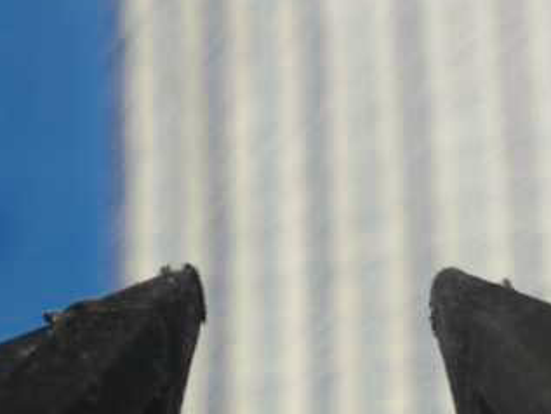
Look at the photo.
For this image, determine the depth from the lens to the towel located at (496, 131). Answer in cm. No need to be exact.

29 cm

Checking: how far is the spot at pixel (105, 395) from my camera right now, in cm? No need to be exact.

10 cm

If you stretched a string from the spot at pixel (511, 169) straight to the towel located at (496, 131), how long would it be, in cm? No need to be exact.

1 cm

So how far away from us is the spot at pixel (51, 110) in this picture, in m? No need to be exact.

0.32 m

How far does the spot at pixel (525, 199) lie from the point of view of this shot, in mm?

287 mm

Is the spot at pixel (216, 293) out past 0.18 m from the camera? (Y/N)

Y

